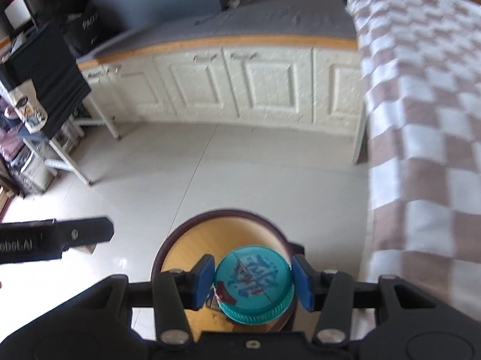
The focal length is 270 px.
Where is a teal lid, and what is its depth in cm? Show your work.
Position in the image: (253, 277)
Edge pixels: (214, 292), (292, 278)
Span in the image = √((292 − 214)² + (292 − 278)²) = 79 px
Actual span ≈ 3.9 cm
Distance = focal length × actual span / span in the image = 270 × 3.9 / 79 = 13.3 cm
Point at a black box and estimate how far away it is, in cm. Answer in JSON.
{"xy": [86, 26], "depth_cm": 94.9}
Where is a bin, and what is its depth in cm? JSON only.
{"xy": [163, 253], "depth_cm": 44.0}
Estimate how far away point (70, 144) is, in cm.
141.7
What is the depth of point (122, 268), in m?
0.982
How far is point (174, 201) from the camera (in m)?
1.114
